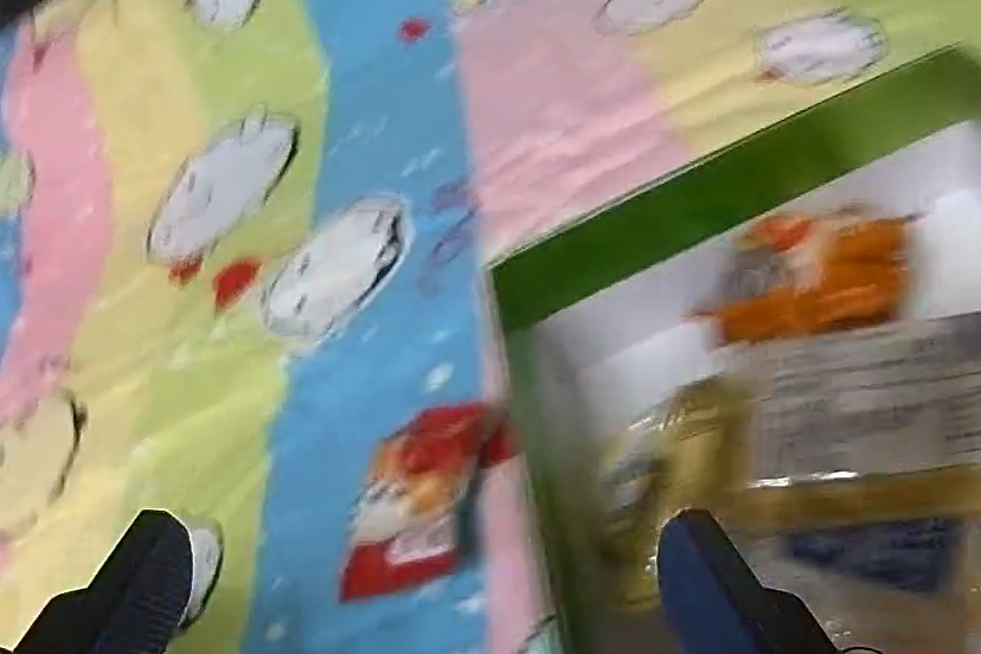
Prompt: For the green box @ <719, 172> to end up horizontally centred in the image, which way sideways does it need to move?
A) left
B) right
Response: A) left

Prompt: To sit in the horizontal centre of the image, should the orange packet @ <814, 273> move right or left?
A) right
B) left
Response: B) left

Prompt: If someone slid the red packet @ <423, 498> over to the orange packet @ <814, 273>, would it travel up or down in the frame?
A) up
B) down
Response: A) up

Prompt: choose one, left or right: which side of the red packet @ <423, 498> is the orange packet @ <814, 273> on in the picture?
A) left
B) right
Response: B) right

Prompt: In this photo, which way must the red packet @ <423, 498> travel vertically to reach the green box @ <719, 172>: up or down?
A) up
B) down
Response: A) up

